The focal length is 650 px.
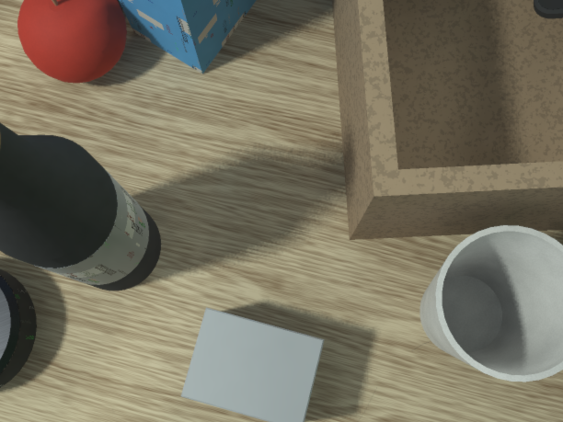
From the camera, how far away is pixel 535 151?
43.6 cm

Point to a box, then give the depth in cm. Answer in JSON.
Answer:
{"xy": [253, 369], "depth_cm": 36.3}

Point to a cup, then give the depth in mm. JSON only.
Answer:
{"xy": [510, 304], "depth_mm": 401}

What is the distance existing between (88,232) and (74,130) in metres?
0.180

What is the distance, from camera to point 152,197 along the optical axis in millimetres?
434

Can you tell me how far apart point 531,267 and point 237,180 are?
190 millimetres

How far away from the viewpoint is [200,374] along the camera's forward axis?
36.2cm

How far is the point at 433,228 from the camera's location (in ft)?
1.314

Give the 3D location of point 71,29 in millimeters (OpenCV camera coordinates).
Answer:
(-130, -112, 395)

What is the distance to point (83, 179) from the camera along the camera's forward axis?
0.279m

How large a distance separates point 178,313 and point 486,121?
24.2cm

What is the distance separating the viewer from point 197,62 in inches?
17.15

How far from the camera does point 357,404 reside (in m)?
0.404

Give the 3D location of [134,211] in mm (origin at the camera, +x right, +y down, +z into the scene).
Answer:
(-81, 0, 355)

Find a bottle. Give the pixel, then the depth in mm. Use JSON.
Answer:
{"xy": [27, 189], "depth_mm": 245}

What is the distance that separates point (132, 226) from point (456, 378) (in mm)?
221

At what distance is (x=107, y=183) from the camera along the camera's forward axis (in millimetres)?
301
